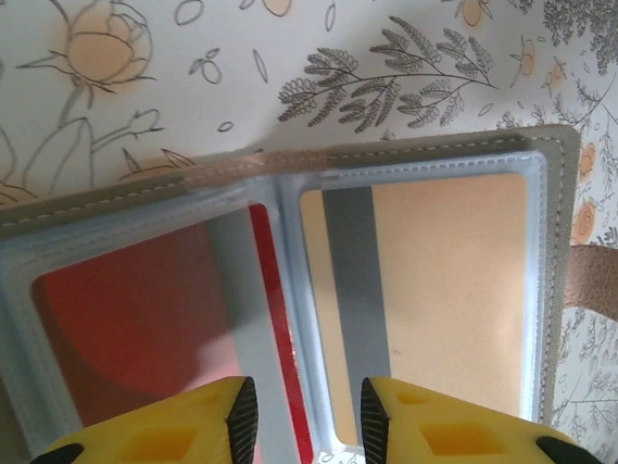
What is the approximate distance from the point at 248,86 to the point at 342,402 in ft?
0.329

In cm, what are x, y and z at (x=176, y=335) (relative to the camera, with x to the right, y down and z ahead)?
(-3.4, 2.6, 10.7)

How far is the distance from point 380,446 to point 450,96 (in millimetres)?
133

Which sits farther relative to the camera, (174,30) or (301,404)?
(301,404)

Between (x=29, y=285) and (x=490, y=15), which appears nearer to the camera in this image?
(x=29, y=285)

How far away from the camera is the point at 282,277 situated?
124 mm

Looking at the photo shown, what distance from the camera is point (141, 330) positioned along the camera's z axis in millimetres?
101

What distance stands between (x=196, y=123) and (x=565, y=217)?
87 millimetres

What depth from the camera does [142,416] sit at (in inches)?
2.77

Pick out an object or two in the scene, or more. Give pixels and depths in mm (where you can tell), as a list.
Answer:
- brown strap (608, 283)
- holder (114, 210): 94 mm

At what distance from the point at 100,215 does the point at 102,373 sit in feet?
0.122

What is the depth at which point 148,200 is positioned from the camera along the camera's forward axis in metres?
0.098

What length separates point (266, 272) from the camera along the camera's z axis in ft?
0.396

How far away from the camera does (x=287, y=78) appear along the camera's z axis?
4.65 inches

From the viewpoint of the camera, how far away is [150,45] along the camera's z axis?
0.095 metres

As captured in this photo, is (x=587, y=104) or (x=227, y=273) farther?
(x=587, y=104)

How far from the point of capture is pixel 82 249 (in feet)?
0.296

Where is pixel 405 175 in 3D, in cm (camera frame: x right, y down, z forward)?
(2.0, -1.2, 9.0)
